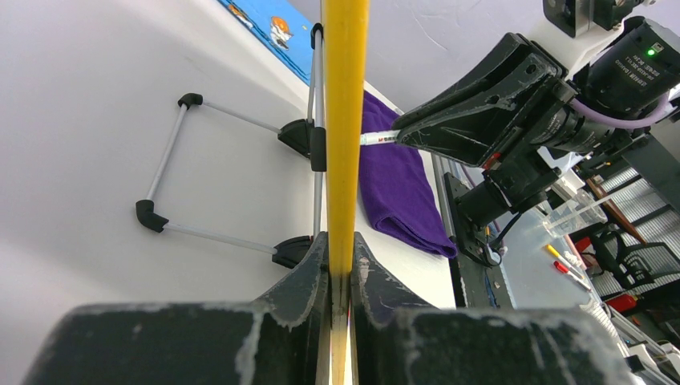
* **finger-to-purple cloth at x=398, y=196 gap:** 12.1 inches
